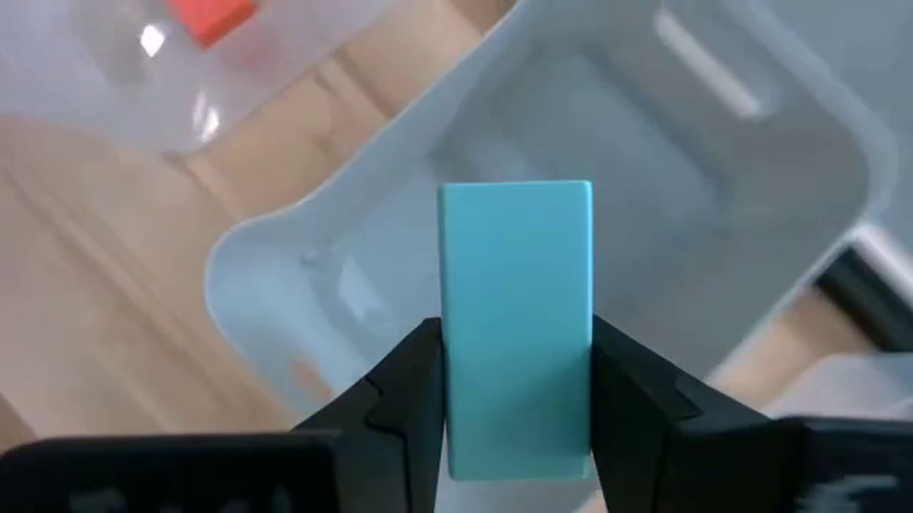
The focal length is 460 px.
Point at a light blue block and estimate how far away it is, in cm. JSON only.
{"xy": [515, 225], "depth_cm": 8.9}
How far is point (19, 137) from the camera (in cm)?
22.6
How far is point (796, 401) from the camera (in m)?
0.222
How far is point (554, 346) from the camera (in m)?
0.089
